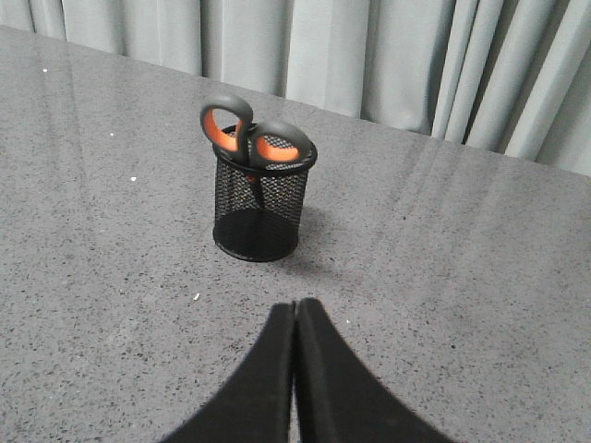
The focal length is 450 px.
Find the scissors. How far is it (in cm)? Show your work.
Location: (247, 152)
Edges: (201, 111), (298, 162)
Span in pixels = sqrt((298 - 201)^2 + (162 - 111)^2) = 110 px
Actual span ≈ 7.5 cm
Distance from the camera = focal length * actual span / span in pixels = 450 * 7.5 / 110 = 30.7 cm
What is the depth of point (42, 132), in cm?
54.5
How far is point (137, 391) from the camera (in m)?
0.28
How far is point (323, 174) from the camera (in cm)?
55.4
